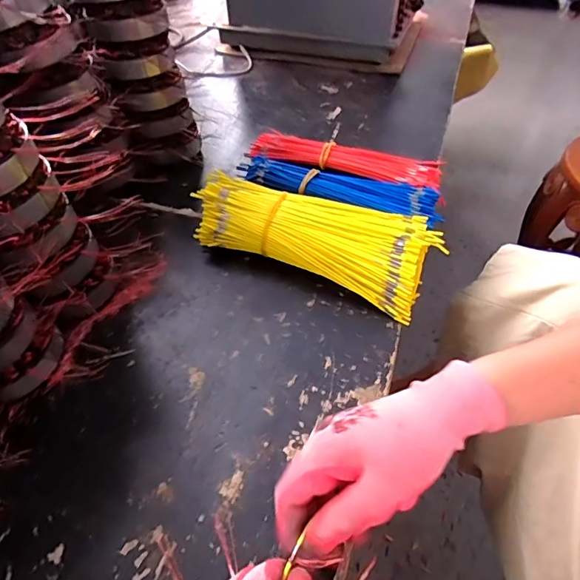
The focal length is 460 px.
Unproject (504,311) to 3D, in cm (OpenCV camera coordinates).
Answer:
(24.1, 2.5, 51.3)

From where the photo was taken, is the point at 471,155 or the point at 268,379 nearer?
the point at 268,379

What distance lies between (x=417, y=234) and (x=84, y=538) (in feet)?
1.27

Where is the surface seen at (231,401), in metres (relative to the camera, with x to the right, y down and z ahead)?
(-0.050, 0.096, 0.395)

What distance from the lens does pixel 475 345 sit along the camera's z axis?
1.820 feet

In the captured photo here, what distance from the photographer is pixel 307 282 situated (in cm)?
47.9

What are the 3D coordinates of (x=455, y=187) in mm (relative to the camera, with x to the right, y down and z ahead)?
(506, -314, 1400)

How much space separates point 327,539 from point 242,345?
0.20m

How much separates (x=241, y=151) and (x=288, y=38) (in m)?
0.29

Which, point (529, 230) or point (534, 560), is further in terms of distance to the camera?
point (529, 230)

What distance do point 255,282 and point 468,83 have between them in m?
1.18

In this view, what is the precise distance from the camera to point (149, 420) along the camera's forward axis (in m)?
0.39

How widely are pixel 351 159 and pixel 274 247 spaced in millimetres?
202

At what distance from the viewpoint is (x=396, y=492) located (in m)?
0.26

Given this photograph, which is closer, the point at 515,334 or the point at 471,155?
the point at 515,334

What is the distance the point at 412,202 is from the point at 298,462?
0.35 meters

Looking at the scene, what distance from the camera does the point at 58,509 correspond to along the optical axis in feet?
1.12

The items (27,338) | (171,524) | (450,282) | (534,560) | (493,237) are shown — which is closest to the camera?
(171,524)

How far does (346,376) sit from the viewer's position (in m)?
0.40

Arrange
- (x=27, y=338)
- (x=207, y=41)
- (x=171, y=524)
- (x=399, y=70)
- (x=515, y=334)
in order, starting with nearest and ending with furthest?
(x=171, y=524) < (x=27, y=338) < (x=515, y=334) < (x=399, y=70) < (x=207, y=41)

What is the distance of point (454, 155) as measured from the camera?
147.3 centimetres

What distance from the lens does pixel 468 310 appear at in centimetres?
54.9

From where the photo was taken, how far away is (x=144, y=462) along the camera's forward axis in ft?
1.20
